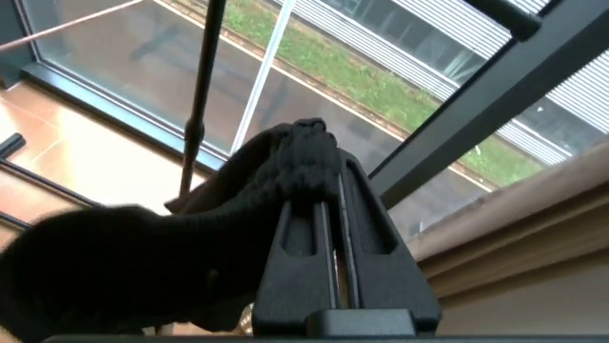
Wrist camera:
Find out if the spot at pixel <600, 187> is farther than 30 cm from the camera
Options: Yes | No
Yes
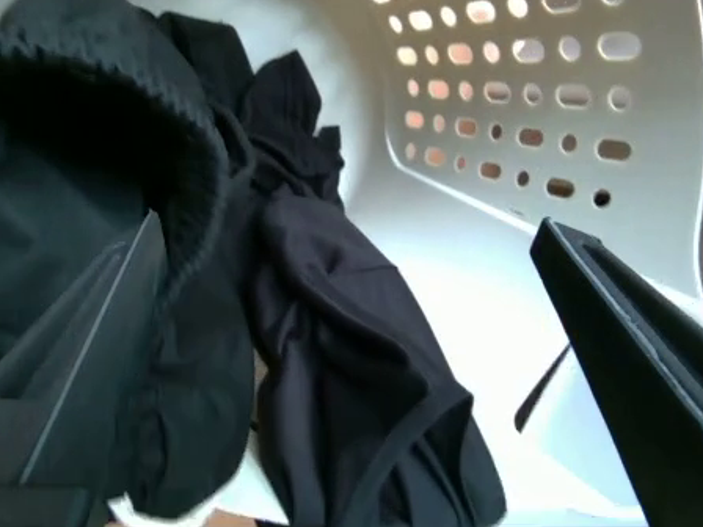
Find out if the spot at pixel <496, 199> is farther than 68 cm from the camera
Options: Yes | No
No
